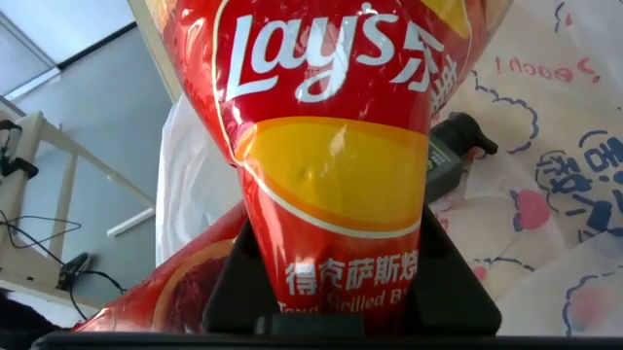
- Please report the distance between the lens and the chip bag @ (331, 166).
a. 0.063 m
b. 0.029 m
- a.
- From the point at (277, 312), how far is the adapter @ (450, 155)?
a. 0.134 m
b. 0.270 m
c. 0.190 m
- c.
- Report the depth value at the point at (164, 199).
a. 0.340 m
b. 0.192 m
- b.
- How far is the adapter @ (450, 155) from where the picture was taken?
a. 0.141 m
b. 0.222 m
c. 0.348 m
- b.
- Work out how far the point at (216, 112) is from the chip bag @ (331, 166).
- 0.029 m
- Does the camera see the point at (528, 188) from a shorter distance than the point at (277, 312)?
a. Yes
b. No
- b.
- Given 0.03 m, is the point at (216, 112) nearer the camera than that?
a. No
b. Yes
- a.
